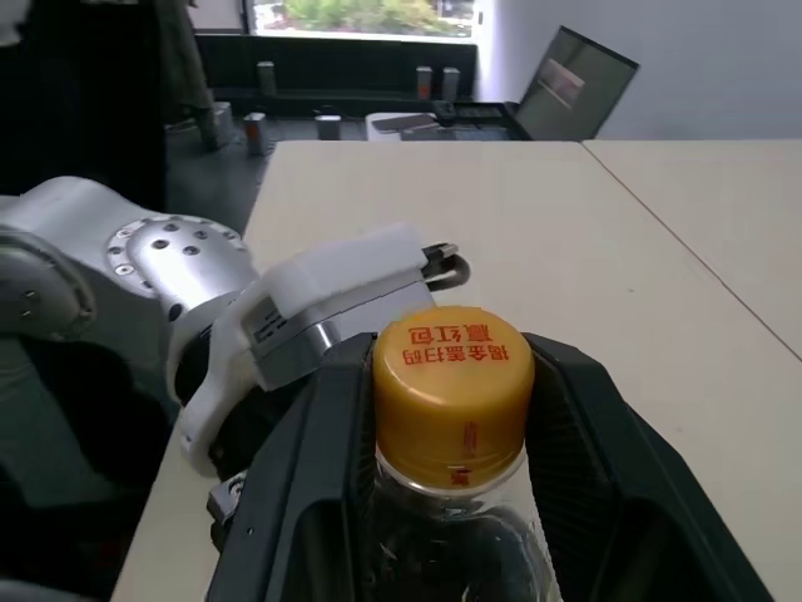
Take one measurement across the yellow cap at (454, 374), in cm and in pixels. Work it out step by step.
Actual size ≈ 3.2 cm
Endpoints: (454, 306), (454, 488)
Size in the image = 488 − 306 = 182 px
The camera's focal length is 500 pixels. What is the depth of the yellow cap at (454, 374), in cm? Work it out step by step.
Depth = focal length × actual size / size in the image = 500 × 3.2 / 182 = 8.8 cm
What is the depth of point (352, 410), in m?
0.069
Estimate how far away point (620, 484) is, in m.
0.061
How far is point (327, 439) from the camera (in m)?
0.066
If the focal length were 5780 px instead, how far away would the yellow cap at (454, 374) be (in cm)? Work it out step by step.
Depth = focal length × actual size / size in the image = 5780 × 3.2 / 182 = 101.6 cm
